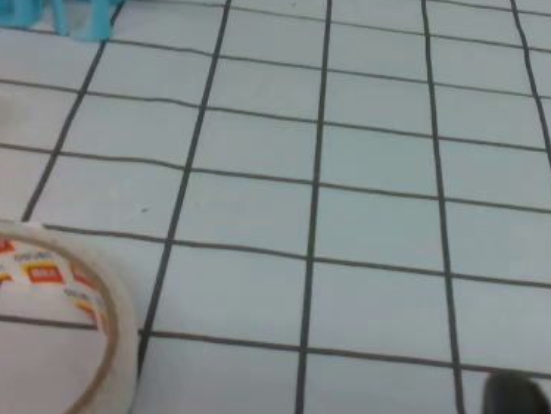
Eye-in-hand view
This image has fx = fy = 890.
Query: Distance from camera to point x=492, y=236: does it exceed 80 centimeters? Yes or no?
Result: No.
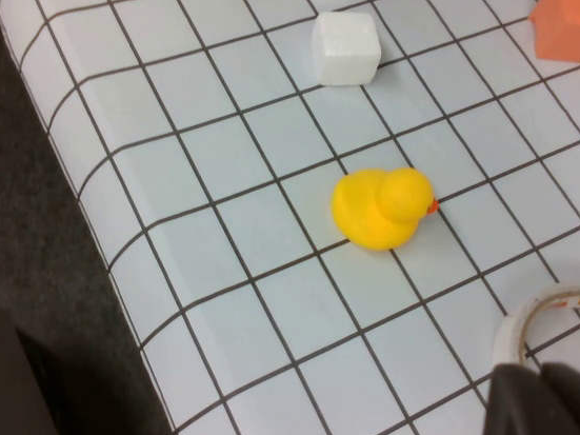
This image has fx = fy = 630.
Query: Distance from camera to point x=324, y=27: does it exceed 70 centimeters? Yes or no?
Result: No.
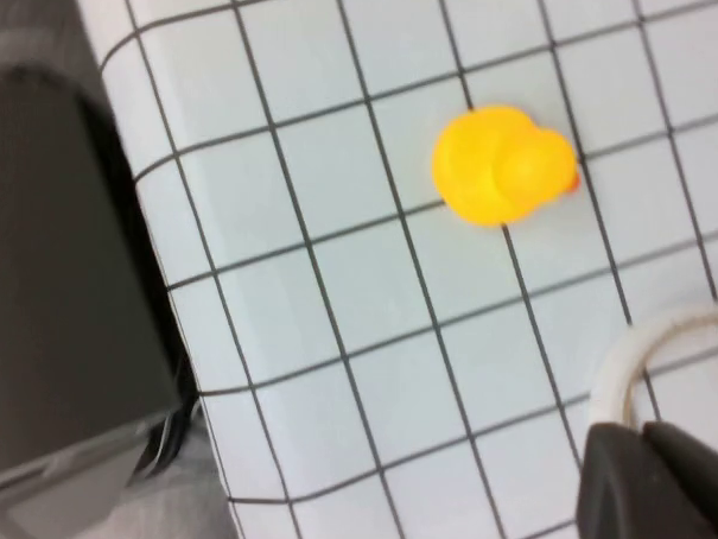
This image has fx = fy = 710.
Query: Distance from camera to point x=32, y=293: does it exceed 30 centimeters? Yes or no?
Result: Yes.
